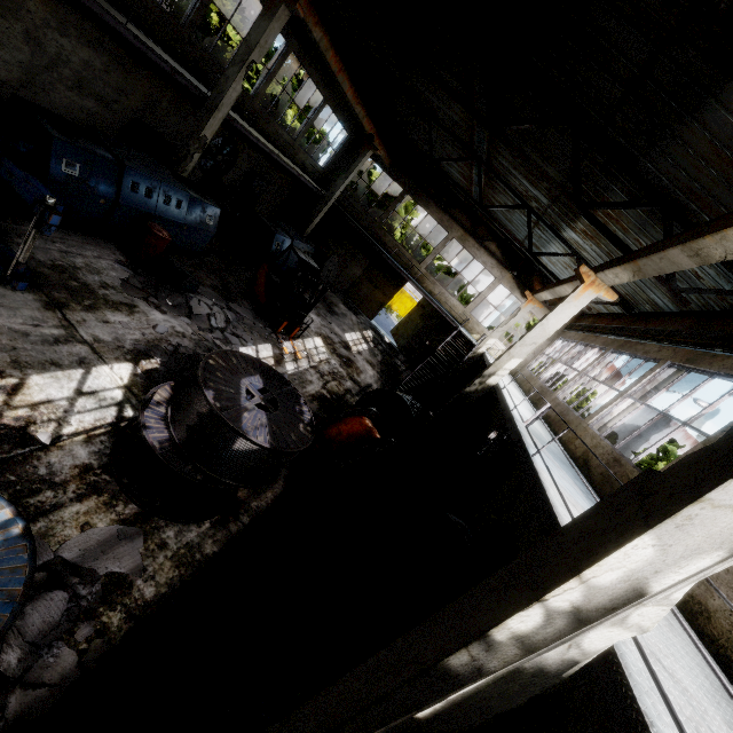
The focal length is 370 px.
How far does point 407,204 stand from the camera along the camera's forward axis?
101 feet

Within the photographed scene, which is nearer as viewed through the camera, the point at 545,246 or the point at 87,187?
the point at 87,187

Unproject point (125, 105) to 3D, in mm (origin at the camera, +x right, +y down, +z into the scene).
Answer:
(-8372, -9048, 12727)

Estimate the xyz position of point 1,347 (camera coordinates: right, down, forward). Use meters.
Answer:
(-5.26, -0.27, 5.29)

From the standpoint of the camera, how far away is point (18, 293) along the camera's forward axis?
6176 millimetres

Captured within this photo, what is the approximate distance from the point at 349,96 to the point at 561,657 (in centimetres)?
1942

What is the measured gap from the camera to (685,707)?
7.63 ft

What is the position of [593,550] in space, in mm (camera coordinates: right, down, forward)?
(1305, 1055, 2104)

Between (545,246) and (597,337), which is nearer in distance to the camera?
(597,337)

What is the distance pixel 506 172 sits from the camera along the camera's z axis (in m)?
14.3

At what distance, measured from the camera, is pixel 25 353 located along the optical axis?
5.48 meters

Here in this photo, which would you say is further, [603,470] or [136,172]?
[136,172]

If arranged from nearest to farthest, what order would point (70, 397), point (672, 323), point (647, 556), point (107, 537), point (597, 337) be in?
point (647, 556) → point (107, 537) → point (70, 397) → point (672, 323) → point (597, 337)

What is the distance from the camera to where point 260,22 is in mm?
11133

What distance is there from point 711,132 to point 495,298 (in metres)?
69.4

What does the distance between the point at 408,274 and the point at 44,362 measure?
20269mm

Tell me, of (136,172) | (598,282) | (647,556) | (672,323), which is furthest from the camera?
(672,323)

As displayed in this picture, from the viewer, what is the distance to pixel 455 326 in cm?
2141

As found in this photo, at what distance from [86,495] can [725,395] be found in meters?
11.0

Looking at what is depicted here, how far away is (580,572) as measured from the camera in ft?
6.74

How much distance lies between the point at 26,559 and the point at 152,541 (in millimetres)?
2067

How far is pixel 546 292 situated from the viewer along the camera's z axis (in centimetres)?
1589

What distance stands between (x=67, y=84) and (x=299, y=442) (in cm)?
1380
